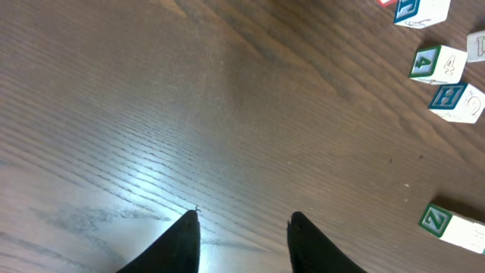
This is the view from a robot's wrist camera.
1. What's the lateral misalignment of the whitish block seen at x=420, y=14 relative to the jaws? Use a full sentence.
Laterally, the whitish block seen at x=420, y=14 lies away from the gripper tips by 15.7 centimetres to the right.
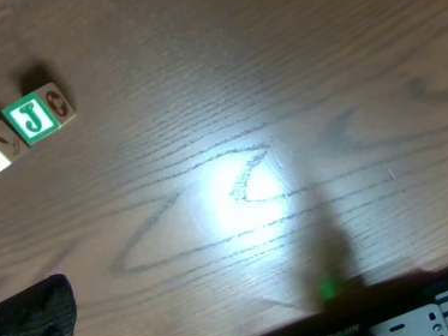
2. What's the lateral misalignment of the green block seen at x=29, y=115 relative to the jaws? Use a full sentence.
Laterally, the green block seen at x=29, y=115 lies away from the gripper tips by 16.4 centimetres to the left.
